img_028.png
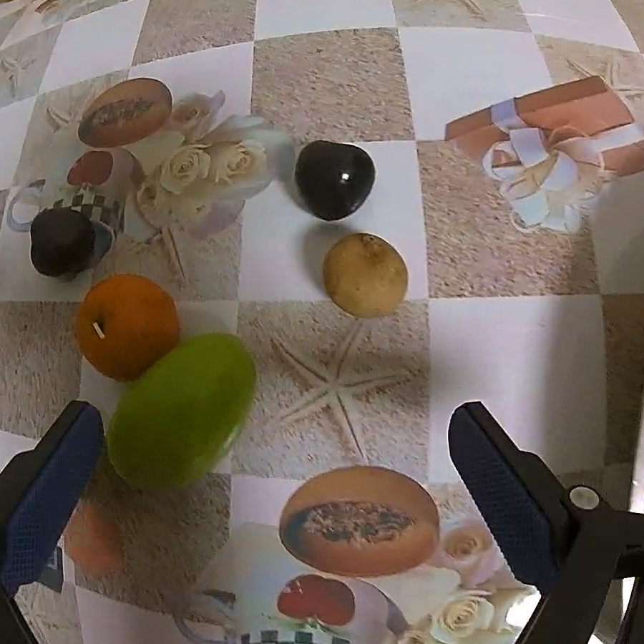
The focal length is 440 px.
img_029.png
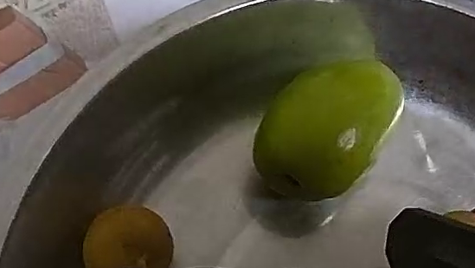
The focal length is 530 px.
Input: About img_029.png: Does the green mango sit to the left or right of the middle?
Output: right
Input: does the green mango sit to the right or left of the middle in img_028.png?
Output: left
